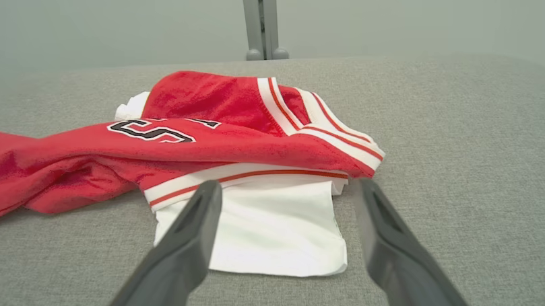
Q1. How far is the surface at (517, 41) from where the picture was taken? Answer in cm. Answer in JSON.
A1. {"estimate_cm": 79.8}

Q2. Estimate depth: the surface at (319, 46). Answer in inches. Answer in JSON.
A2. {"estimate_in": 33.3}

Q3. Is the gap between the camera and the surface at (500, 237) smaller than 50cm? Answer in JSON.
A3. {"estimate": true}

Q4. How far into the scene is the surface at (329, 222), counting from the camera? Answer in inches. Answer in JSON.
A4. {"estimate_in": 9.2}

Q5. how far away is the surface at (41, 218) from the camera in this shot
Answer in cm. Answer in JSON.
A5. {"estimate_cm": 26.3}

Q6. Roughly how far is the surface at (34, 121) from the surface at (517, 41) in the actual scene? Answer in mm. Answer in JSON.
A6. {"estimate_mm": 995}

